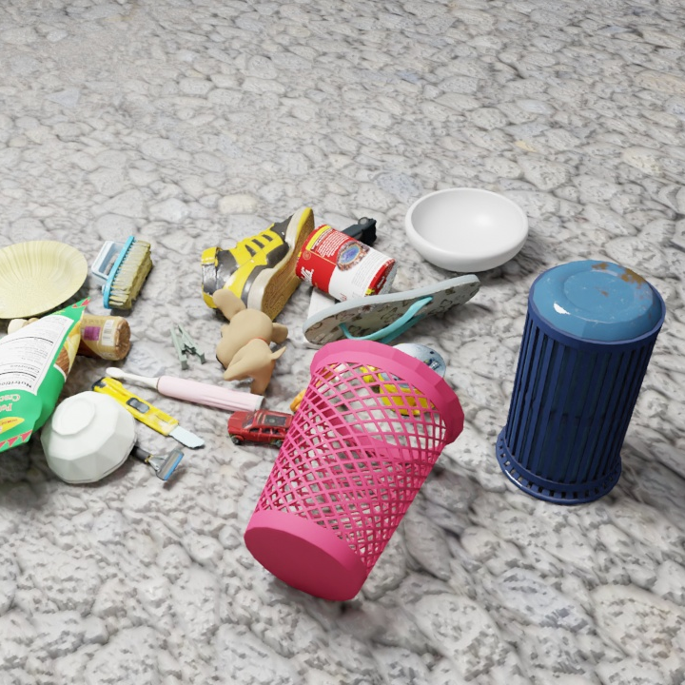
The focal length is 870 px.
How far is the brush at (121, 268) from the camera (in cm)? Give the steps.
Edges: (129, 236), (129, 310)
Physical span parallel to the image plane ≈ 10.9 cm
Apparent span = 310 − 236 = 74 px
Distance = focal length × physical span / apparent span = 870 × 10.9 / 74 = 128.1 cm
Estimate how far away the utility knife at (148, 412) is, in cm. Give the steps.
Edges: (97, 380), (200, 448)
Physical span parallel to the image plane ≈ 15.7 cm
Apparent span = √((200 − 97)² + (448 − 380)²) = 123 px
Distance = focal length × physical span / apparent span = 870 × 15.7 / 123 = 111.0 cm
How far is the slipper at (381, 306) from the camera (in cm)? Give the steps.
Edges: (303, 329), (479, 289)
Physical span parallel to the image plane ≈ 23.9 cm
Apparent span = √((479 − 303)² + (329 − 289)²) = 180 px
Distance = focal length × physical span / apparent span = 870 × 23.9 / 180 = 115.5 cm
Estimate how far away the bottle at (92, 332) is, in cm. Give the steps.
Edges: (7, 329), (130, 341)
Physical span parallel to the image plane ≈ 16.9 cm
Apparent span = √((130 − 7)² + (341 − 329)²) = 124 px
Distance = focal length × physical span / apparent span = 870 × 16.9 / 124 = 118.6 cm
